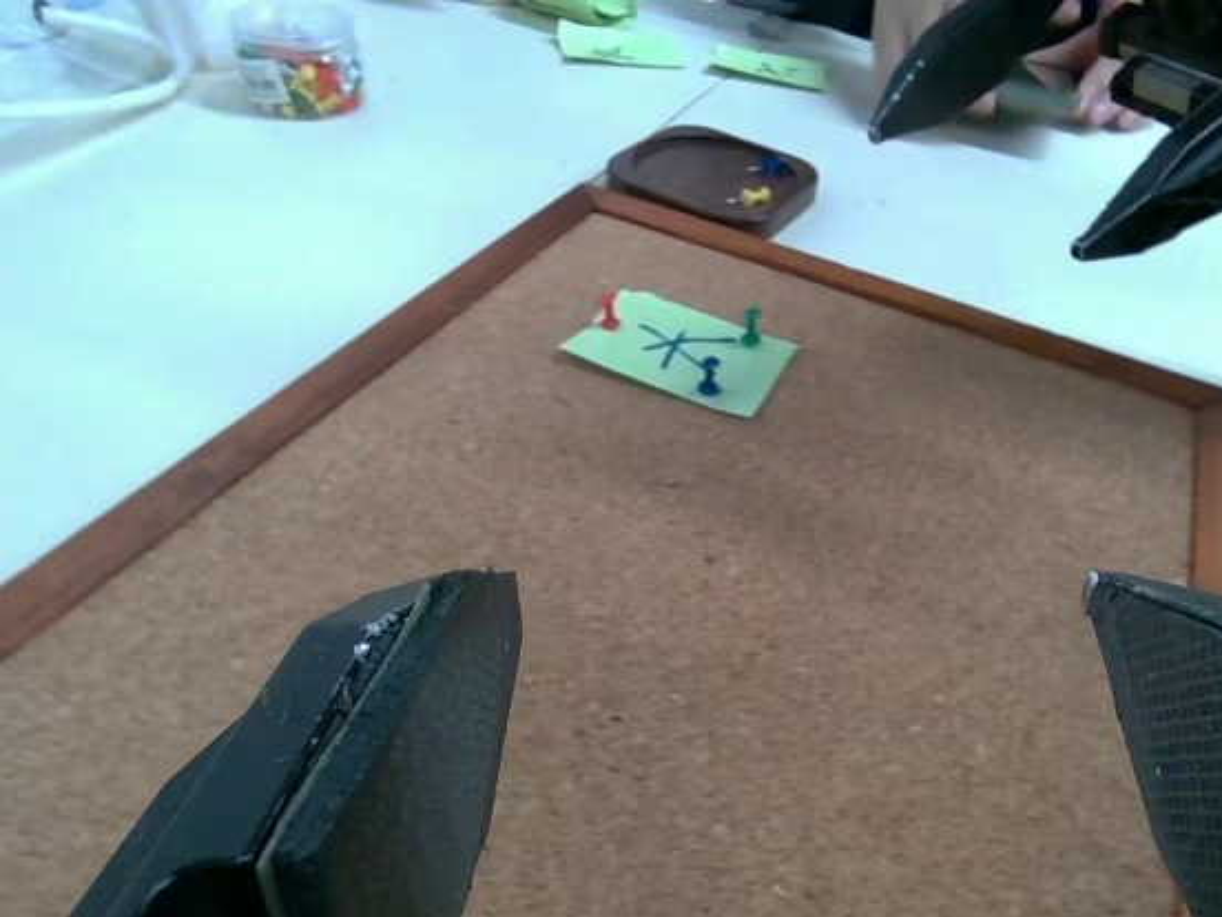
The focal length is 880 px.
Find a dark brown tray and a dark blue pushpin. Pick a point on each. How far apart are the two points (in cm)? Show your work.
Dark brown tray: pixel (691, 167), depth ≈ 43.9 cm
Dark blue pushpin: pixel (711, 388), depth ≈ 30.1 cm
Gap in the image plane ≈ 13.7 cm
Depth gap = 43.9 - 30.1 = 13.8 cm
Straight-line distance = √(gap in the image plane² + depth gap²) = √(13.7² + 13.8²) = 19.4 cm
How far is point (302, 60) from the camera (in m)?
0.44
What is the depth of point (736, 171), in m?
0.44
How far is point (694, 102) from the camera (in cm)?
53.4
